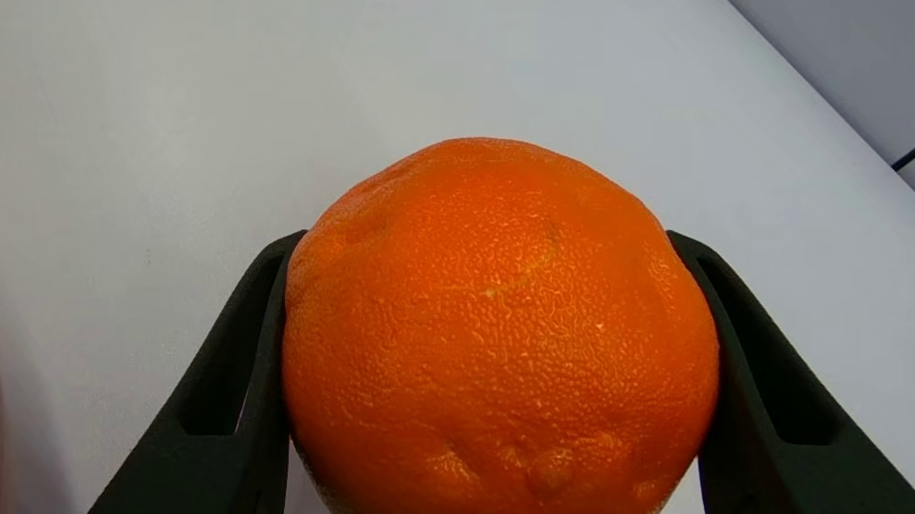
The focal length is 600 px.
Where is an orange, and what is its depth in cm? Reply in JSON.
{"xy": [501, 338], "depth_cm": 7.5}
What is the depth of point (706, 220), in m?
0.214
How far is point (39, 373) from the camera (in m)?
0.135
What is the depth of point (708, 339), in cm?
8.8
